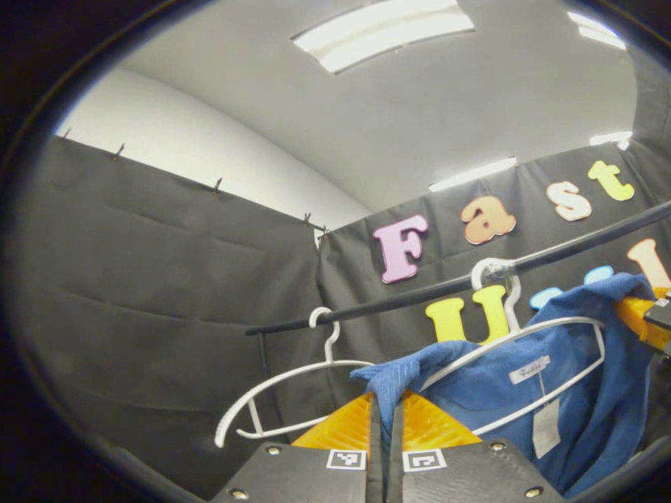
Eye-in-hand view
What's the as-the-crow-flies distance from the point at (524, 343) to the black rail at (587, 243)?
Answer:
141 millimeters
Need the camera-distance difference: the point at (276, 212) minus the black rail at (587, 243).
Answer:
1203 millimeters
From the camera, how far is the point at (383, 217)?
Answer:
1246 millimeters
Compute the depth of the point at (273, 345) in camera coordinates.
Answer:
925 millimeters
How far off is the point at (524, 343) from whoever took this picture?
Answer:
177 millimeters
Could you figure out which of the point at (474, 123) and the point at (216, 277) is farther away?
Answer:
the point at (474, 123)
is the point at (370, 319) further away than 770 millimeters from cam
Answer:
yes
